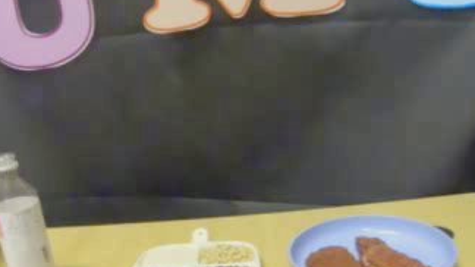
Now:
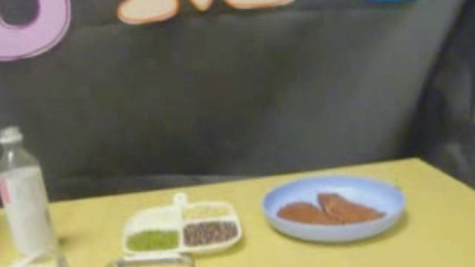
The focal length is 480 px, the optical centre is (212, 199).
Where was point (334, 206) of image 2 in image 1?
[373, 255]
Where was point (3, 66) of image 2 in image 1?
[26, 76]
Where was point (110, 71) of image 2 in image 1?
[139, 83]
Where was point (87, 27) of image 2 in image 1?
[112, 36]
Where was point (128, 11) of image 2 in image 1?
[155, 19]
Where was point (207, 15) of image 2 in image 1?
[243, 24]
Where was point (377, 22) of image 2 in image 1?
[435, 34]
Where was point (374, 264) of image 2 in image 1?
out of view
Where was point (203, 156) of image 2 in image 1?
[237, 180]
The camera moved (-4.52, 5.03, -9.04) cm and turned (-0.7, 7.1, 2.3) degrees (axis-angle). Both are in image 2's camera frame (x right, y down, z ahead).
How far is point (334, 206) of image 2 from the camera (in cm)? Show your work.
In image 1: (373, 255)
Lens distortion: too large to triangulate
Depth by eye ≈ 65.9 cm
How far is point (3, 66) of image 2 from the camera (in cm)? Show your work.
In image 1: (26, 76)
Lens distortion: too large to triangulate
Depth by eye ≈ 88.5 cm
